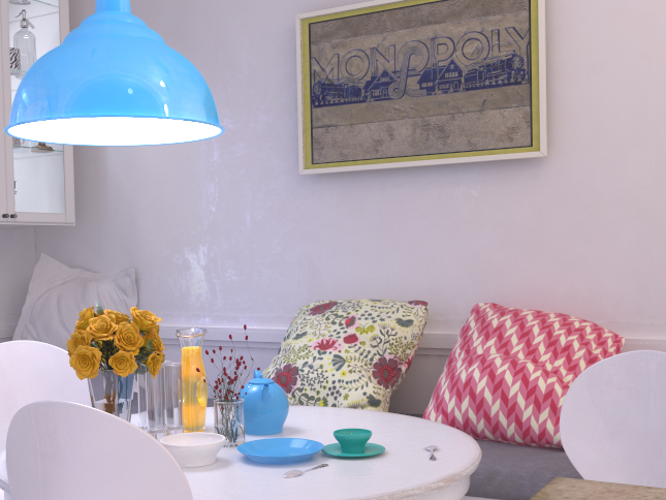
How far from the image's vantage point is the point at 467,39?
332 cm

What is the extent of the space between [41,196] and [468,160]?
1.86m

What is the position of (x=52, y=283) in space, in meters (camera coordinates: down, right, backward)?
(0.16, -1.31, -4.19)

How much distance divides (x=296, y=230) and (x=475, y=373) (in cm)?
112

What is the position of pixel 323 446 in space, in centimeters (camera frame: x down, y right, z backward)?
(44, -2, -203)

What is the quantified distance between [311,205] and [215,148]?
53 centimetres

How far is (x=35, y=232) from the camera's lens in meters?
4.42

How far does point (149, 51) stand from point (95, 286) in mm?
2148

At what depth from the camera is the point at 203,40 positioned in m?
3.93

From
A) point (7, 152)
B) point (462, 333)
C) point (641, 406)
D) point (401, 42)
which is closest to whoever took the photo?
point (641, 406)

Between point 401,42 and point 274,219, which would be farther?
point 274,219

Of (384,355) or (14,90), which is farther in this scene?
(14,90)

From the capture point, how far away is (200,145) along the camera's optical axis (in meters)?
3.95

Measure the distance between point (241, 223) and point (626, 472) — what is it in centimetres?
209

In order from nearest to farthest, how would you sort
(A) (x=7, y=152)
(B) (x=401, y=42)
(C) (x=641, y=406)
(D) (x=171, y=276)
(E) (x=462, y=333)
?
1. (C) (x=641, y=406)
2. (E) (x=462, y=333)
3. (B) (x=401, y=42)
4. (A) (x=7, y=152)
5. (D) (x=171, y=276)

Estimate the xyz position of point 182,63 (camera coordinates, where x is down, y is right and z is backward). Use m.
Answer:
(-0.46, -0.38, -2.28)

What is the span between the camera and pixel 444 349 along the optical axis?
11.2ft

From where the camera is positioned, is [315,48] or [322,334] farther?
[315,48]

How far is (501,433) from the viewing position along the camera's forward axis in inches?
111

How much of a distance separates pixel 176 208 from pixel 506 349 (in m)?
1.71

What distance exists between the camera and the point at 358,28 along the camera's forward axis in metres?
3.52

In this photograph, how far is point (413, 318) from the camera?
3.25 meters

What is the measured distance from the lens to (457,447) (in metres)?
2.12
